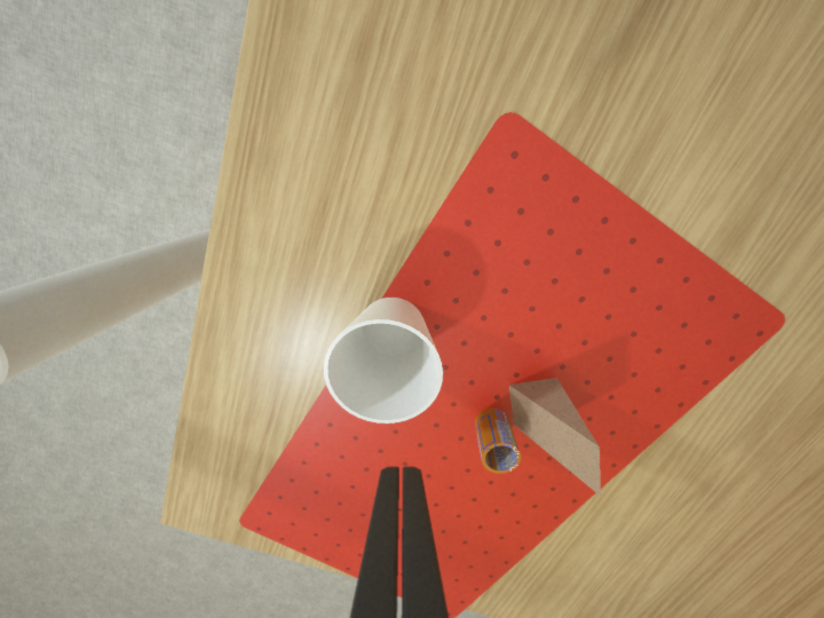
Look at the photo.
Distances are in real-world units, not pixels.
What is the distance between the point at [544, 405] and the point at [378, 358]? 6.4 in
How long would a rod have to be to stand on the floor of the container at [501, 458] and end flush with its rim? 2.0 in
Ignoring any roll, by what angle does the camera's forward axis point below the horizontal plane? 69°
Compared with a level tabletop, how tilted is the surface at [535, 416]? 64°
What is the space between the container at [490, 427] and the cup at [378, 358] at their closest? 3.7 in
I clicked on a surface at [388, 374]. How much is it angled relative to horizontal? 81°
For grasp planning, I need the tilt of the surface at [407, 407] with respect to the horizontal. 80°
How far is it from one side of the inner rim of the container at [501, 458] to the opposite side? 1.2 in
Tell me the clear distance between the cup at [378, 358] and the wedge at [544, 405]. 4.0 in
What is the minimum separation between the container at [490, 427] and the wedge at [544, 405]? 0.2 in
